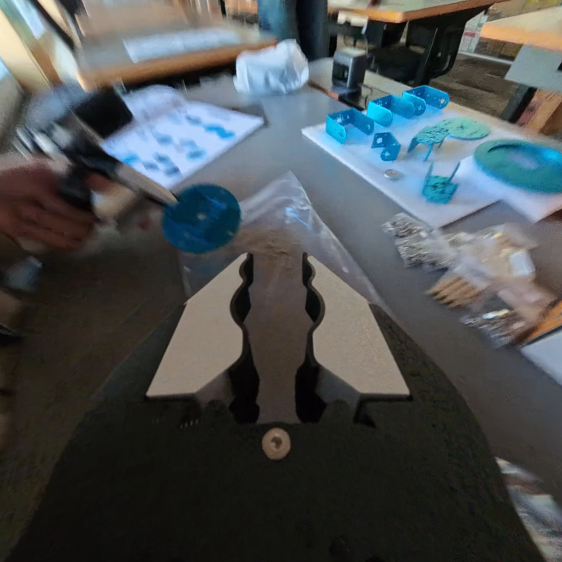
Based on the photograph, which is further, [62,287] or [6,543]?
[62,287]

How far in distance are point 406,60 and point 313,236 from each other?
6.386 ft

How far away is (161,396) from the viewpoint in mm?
62

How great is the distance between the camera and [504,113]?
3.673 feet

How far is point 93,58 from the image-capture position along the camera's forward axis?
2.981ft

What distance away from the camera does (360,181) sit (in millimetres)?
343

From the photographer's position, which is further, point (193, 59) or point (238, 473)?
point (193, 59)

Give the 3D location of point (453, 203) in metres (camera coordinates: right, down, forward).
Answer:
(0.218, -0.099, 0.299)

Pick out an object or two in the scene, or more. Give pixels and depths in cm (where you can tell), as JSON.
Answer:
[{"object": "crumpled clear plastic bag", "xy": [291, 219]}, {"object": "printed sheet", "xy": [182, 133], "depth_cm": 46.7}]

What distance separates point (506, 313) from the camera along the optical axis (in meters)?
0.199

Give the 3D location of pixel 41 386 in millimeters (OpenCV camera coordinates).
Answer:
(-202, 89, 199)

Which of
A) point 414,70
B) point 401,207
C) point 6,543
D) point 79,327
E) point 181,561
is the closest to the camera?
point 181,561

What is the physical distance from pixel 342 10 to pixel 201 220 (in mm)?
1885

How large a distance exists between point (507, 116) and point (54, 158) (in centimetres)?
169.7

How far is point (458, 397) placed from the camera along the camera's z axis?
0.203 feet

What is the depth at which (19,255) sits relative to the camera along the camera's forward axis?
258 mm

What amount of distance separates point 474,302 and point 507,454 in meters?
0.114

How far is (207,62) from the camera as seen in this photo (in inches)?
35.63
